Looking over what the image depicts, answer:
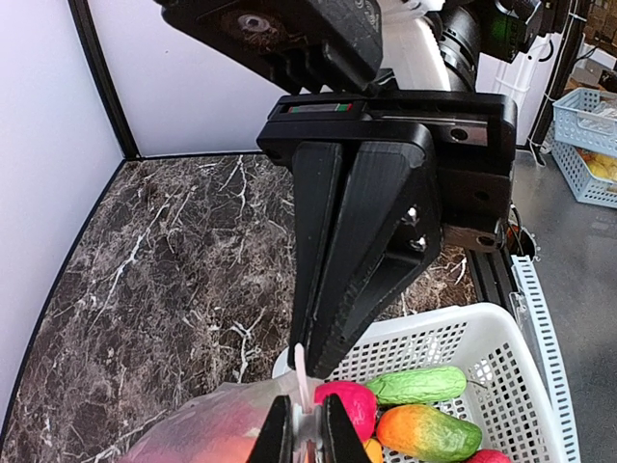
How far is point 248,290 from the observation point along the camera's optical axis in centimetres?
47.0

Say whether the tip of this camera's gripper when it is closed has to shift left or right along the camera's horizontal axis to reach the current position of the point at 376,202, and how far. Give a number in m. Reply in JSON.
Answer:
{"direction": "right", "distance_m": 0.020}

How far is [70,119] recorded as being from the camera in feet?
1.76

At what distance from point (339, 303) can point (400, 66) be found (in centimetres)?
8.0

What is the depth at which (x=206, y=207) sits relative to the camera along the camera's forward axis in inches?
23.09

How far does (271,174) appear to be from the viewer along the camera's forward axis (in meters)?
0.64

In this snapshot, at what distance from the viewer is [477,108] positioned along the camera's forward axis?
9.0cm

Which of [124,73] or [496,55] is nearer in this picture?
[496,55]

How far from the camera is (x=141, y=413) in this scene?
1.151ft

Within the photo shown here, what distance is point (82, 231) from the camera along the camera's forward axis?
1.898 ft

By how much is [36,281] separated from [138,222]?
9.05 inches

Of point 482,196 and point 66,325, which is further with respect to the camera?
point 66,325

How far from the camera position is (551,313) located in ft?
1.32

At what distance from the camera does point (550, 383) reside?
331 millimetres

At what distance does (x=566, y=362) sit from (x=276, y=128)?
1.677ft

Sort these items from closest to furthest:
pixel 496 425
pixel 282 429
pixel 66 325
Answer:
pixel 282 429, pixel 496 425, pixel 66 325

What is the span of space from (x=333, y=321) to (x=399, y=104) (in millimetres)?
78

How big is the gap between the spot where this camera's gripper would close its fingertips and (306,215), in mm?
62

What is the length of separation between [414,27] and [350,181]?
0.05 meters

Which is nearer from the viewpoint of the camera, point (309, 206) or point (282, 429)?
point (282, 429)

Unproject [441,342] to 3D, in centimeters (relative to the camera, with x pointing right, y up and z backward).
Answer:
(15.9, -12.4, -33.6)

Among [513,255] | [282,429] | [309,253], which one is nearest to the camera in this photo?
[282,429]

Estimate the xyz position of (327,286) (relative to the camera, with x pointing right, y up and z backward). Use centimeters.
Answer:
(0.8, -1.7, -10.2)

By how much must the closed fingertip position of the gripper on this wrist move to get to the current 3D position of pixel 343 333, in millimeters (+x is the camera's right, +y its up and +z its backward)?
(13, 19, -20)

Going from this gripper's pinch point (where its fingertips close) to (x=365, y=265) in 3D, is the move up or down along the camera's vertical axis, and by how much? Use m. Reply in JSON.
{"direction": "up", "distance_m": 0.044}

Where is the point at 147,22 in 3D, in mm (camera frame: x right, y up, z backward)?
(-308, 425, -527)

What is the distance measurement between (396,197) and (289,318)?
1.214 ft
